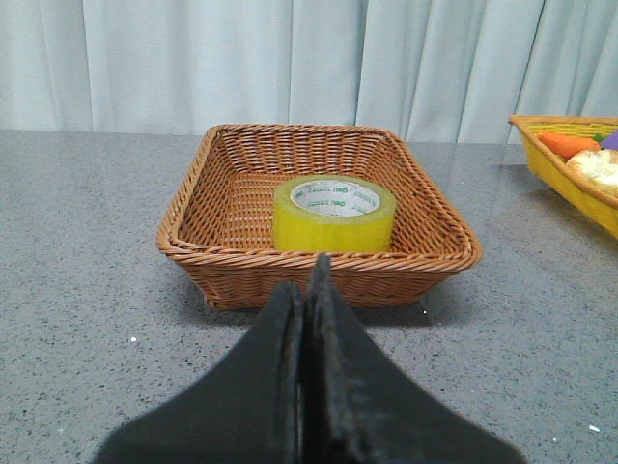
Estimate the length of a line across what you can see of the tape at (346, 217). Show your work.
Actual size: about 10.4 cm
Edges: (273, 213), (394, 213)
Size in the image = 394 - 273 = 121 px
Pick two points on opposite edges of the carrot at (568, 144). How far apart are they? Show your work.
Actual size: about 3.0 cm
Edges: (566, 159), (570, 136)
Size in the image = sqrt((570 - 566)^2 + (159 - 136)^2) = 23 px
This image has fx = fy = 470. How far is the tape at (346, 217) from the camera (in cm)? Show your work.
Depth = focal length * actual size / size in the image = 470 * 10.4 / 121 = 40.4 cm
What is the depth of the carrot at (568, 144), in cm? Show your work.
Depth = focal length * actual size / size in the image = 470 * 3.0 / 23 = 61.3 cm
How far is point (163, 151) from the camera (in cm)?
71.1
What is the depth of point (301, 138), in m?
0.623
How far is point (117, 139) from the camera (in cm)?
75.2
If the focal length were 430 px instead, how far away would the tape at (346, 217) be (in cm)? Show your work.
Depth = focal length * actual size / size in the image = 430 * 10.4 / 121 = 37.0 cm
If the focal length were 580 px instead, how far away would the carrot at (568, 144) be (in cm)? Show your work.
Depth = focal length * actual size / size in the image = 580 * 3.0 / 23 = 75.7 cm
